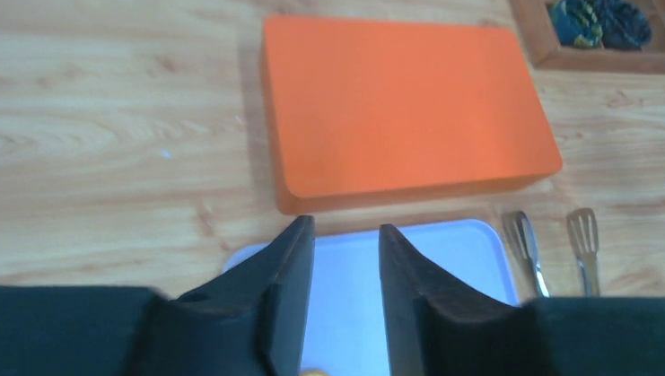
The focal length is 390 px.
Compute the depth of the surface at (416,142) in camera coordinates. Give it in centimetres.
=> 38.8 centimetres
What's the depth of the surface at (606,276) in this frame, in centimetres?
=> 47.4 centimetres
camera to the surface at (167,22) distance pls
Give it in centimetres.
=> 44.0 centimetres
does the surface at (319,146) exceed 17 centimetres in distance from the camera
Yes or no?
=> Yes
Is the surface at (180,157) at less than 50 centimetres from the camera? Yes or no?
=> Yes
